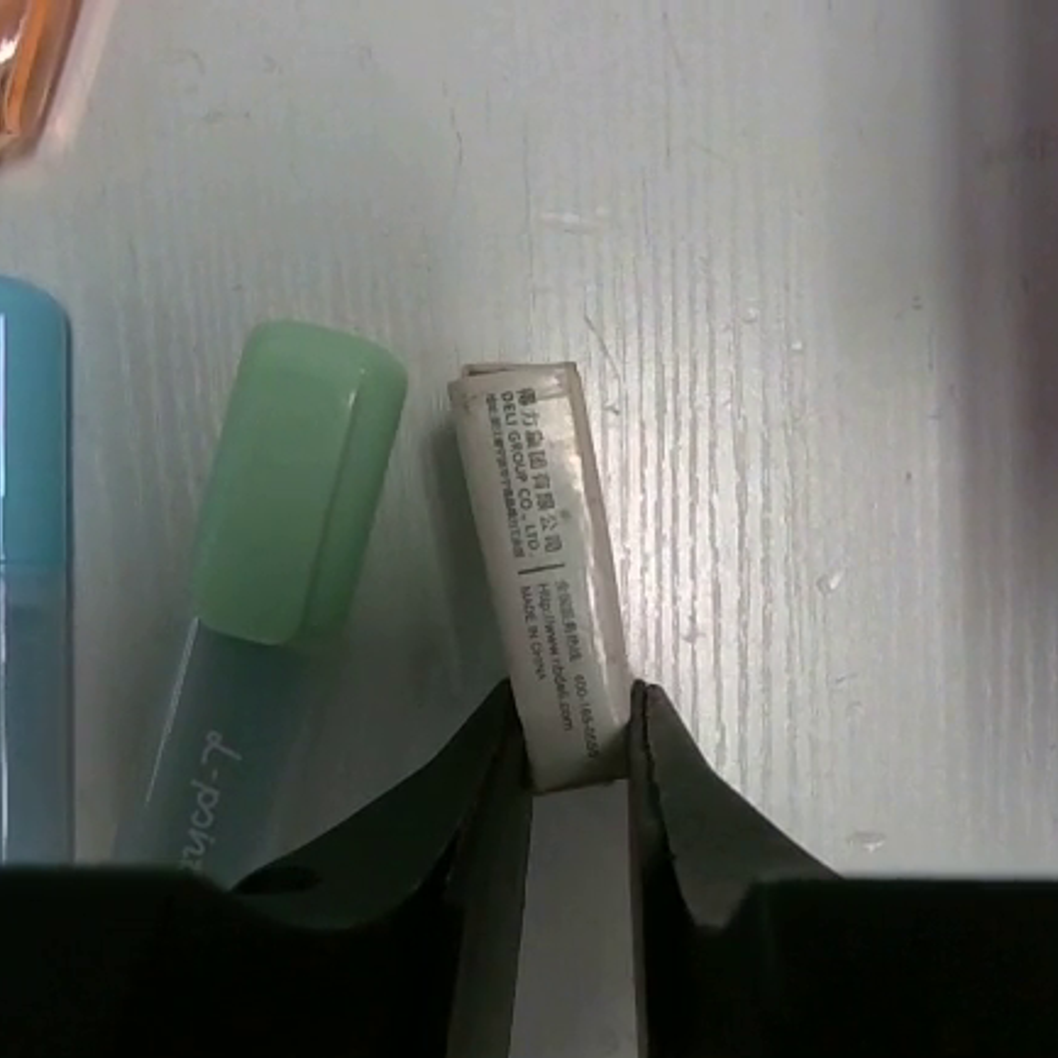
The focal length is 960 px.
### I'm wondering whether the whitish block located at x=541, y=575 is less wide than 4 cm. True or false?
true

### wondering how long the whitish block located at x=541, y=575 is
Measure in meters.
~0.054 m

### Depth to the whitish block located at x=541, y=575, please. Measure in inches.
~4.8 in

